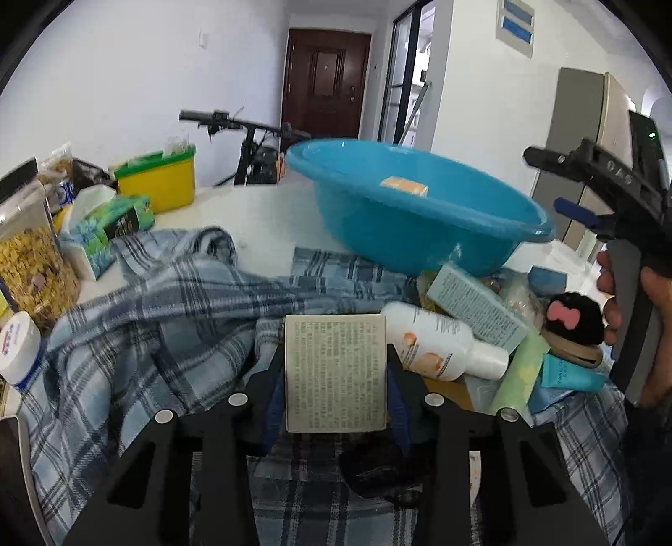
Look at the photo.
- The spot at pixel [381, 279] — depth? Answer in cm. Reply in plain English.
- Relative to the camera, the spot at pixel [381, 279] sits at a depth of 24.5 centimeters.
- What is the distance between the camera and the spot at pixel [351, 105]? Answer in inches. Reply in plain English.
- Seen from the camera, the spot at pixel [351, 105] lies at a depth of 126.8 inches.
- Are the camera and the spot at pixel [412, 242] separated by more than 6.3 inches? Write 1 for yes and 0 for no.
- 1
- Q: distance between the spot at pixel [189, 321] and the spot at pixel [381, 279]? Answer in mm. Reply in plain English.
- Between the spot at pixel [189, 321] and the spot at pixel [381, 279], the distance is 172 millimeters.
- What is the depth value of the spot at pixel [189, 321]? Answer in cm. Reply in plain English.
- The depth of the spot at pixel [189, 321] is 14.5 centimeters.
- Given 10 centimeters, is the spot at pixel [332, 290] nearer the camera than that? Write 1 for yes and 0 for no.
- 0
